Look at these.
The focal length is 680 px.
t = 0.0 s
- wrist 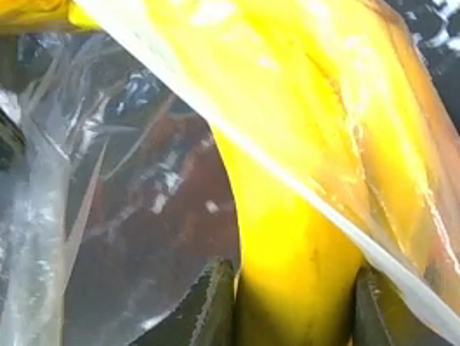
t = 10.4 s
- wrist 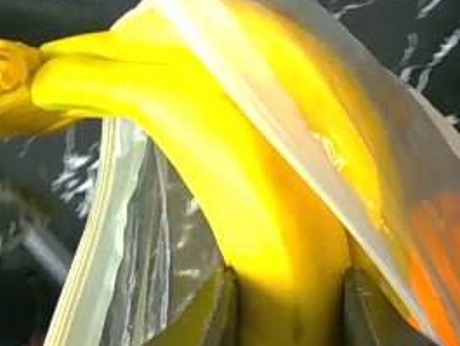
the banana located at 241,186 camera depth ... 13.3 centimetres.
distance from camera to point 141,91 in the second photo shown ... 14.6 centimetres.
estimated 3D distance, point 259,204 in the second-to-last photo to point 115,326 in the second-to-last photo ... 28.3 centimetres.
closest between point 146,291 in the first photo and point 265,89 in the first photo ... Point 265,89 in the first photo.
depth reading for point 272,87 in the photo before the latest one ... 13.0 centimetres.
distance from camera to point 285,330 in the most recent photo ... 13.0 centimetres.
